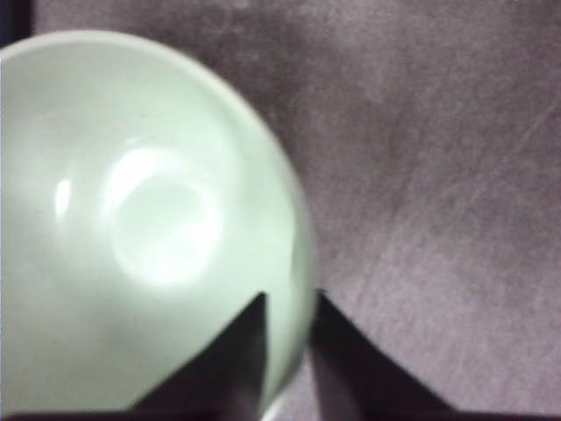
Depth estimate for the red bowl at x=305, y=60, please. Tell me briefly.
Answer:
The camera can't see the red bowl from here.
At which pixel can you see a green bowl, and how far away, in inches?
Answer:
x=131, y=219, 6.7 inches
How far are the spot at pixel x=269, y=159 and the spot at pixel x=141, y=201 from each other? Tell me briefly.
Answer:
That's roughly 2.3 inches.
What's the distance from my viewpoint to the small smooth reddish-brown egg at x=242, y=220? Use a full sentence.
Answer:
No small smooth reddish-brown egg in view, so I can't say.
